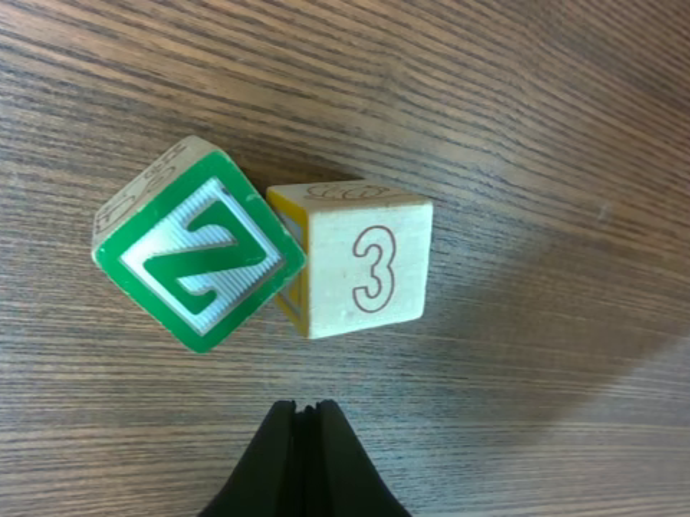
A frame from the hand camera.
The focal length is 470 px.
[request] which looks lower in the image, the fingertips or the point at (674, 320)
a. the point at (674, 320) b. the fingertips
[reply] b
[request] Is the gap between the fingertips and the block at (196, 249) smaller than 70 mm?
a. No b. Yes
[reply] b
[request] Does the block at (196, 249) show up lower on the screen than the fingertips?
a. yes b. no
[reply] b
